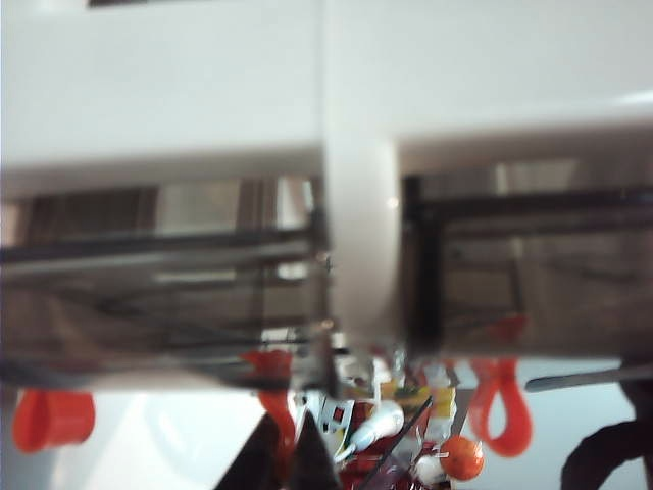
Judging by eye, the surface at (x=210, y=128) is 7.0 cm from the camera.
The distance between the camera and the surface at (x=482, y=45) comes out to 6.9 cm.
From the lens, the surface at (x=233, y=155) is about 7.0 cm away.
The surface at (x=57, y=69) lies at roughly 7.4 cm from the camera.
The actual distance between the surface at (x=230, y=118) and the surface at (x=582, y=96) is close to 5.1 cm.
